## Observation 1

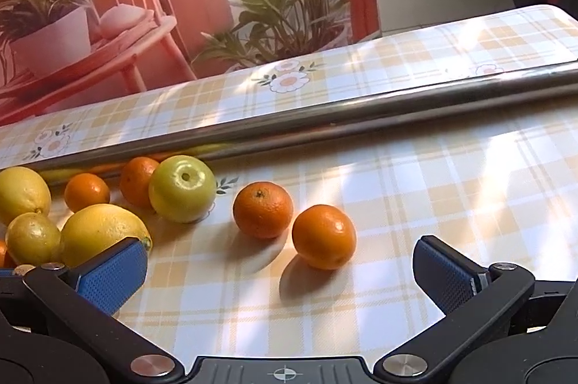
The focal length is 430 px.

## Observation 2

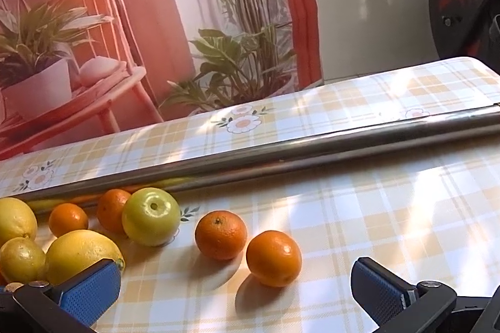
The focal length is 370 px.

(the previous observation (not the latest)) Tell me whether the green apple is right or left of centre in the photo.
left
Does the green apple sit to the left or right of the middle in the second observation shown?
left
